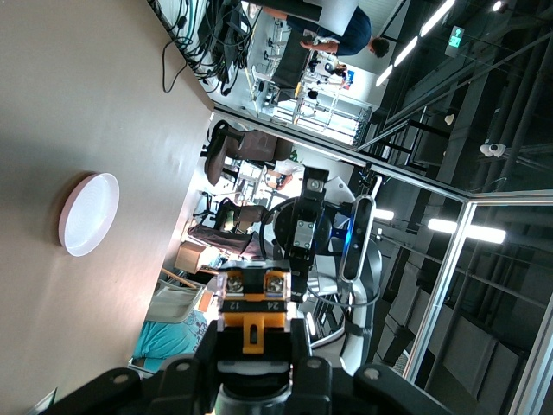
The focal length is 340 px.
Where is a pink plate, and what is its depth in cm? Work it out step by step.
Pixel: (87, 213)
Edge pixels: (68, 254), (108, 173)
Apparent size = sqrt((108 - 68)^2 + (254 - 173)^2) = 90 px
Physical size: about 17.9 cm
Depth = focal length * physical size / apparent size = 340 * 17.9 / 90 = 67.6 cm
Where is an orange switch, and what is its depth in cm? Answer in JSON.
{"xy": [251, 309], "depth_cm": 13.6}
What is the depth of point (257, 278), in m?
0.141
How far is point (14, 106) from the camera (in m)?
0.437
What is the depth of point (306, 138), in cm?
140.8
